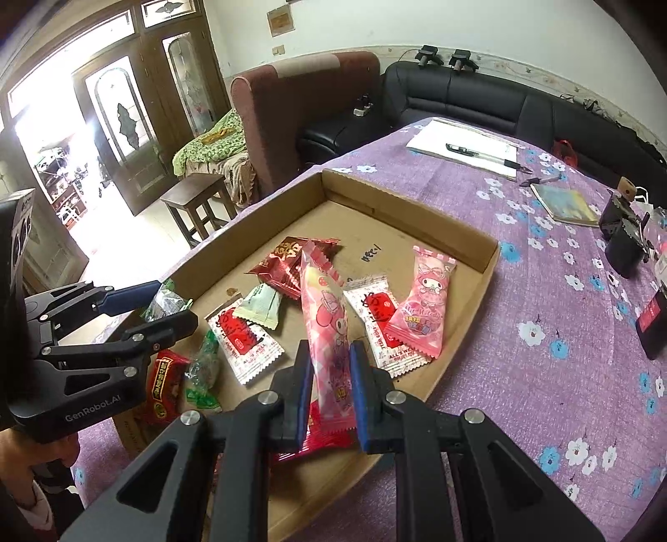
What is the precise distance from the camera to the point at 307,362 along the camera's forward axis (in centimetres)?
9.8

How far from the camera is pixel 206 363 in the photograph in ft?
0.531

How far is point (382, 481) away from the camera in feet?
0.384

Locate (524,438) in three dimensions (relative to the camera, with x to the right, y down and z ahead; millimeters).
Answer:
(131, 107, 112)

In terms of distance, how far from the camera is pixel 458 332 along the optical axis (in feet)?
0.478

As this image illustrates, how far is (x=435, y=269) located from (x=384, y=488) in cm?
15.9

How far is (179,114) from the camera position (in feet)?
6.697

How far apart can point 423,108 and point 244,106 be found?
3.018ft

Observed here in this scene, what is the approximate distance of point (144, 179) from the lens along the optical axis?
214.0cm

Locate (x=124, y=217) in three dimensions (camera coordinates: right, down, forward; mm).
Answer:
(-2453, -749, 2212)

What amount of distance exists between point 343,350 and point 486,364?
11.7cm

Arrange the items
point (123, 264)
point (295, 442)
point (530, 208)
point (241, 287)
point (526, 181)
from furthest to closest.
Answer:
point (123, 264) → point (526, 181) → point (530, 208) → point (241, 287) → point (295, 442)

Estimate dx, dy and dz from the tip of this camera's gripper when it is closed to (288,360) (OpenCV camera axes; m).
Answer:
(-0.032, 0.020, 0.045)

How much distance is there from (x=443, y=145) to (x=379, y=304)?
34.8 cm

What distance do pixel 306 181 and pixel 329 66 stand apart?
1289mm

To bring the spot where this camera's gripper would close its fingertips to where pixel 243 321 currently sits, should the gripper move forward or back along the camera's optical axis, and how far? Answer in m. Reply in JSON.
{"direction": "forward", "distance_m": 0.054}

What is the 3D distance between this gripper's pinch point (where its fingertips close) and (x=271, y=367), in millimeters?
65

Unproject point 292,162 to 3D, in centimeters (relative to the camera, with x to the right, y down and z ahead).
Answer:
(-21.4, -63.2, 125.7)

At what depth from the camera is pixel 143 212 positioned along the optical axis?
7.173ft

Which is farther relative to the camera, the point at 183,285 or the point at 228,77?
the point at 228,77

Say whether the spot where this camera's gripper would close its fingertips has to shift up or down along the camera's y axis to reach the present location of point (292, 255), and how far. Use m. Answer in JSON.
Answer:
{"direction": "up", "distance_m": 0.057}

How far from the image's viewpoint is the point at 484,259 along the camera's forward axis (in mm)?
190

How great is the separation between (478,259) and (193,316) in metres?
0.226

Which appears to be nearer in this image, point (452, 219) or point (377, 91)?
point (452, 219)

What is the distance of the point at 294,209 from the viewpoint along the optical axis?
0.885 ft

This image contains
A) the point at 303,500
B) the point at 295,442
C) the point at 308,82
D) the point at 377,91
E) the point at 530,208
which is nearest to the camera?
the point at 295,442

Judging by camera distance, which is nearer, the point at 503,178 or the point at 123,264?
the point at 503,178
